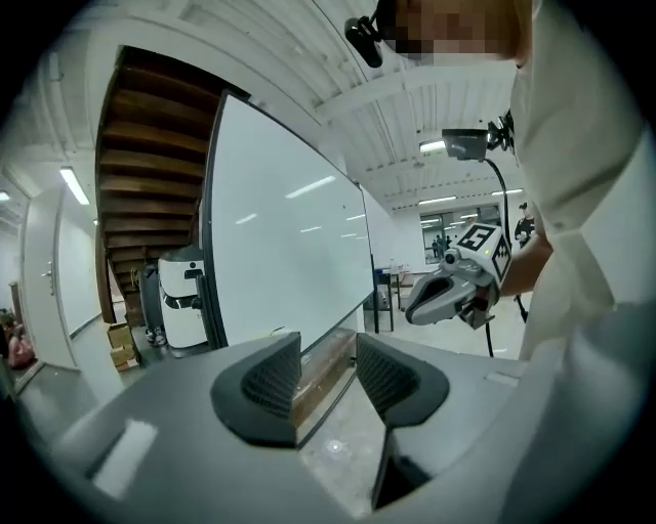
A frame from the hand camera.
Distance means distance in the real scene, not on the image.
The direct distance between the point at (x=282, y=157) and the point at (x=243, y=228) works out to thirty-three centimetres.
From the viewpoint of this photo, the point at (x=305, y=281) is fifty-six centimetres away.
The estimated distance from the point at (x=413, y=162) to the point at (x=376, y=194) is one hundred twenty-seven centimetres.
